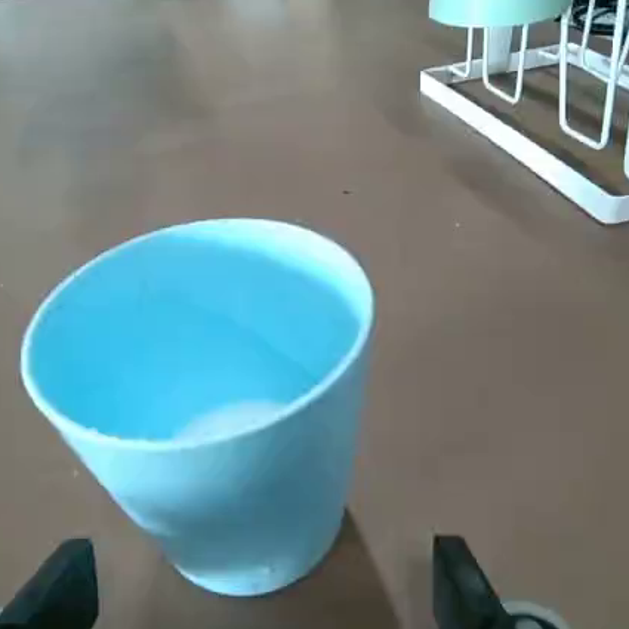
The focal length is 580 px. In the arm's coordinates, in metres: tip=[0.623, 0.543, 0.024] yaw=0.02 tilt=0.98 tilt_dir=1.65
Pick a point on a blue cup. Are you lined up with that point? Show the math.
Blue cup: pixel (255, 426)
Spot straight below the gripper: (277, 572)
Error right in the image ~ 0.006 m (measured in the arm's xy plane; from this camera angle, the point appears left of the landing spot)
Error up in the image ~ -0.015 m (measured in the arm's xy plane; from this camera angle, the point appears above the landing spot)
Image right, in the arm's axes = (cos(yaw), sin(yaw)) = (cos(0.02), sin(0.02)) = (1.000, 0.020)
Image up, in the arm's axes = (-sin(yaw), cos(yaw)) = (-0.020, 1.000)
Move = error right * image right + error up * image up = 0.006 * (1.000, 0.020) + (-0.015) * (-0.020, 1.000) = (0.006, -0.015) m
Target = tip + move = (0.623, 0.543) + (0.006, -0.015) = (0.629, 0.528) m
Distance to move = sqrt(0.006**2 + (-0.015)**2) = 0.016 m
Lined up (within 0.02 m)? 0.016 < 0.02, so yes
